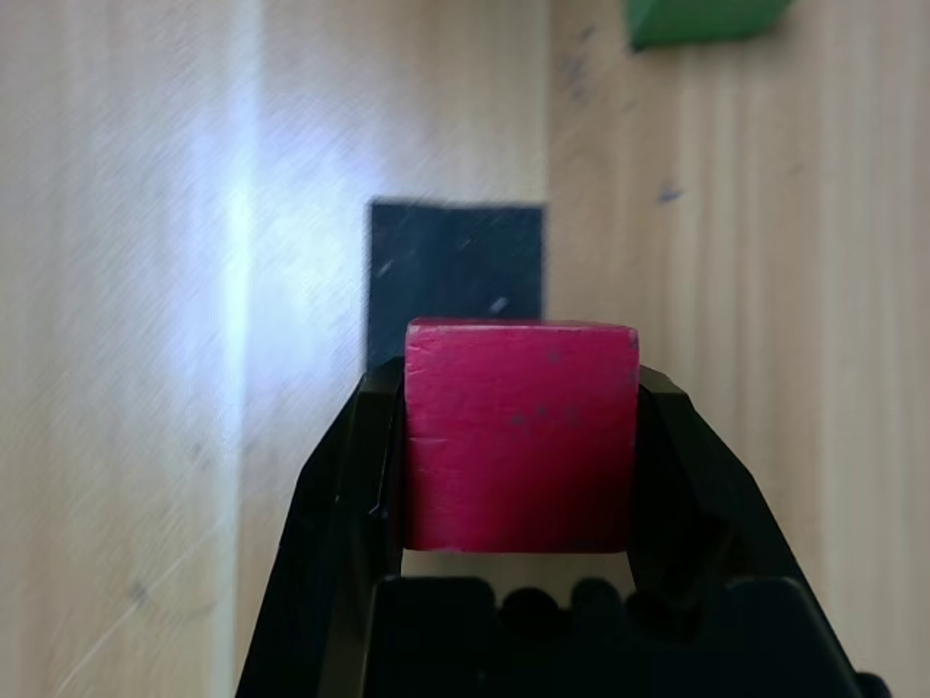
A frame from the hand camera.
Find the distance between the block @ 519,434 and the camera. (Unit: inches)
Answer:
~3.9 in
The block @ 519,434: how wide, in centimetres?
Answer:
~3.9 cm
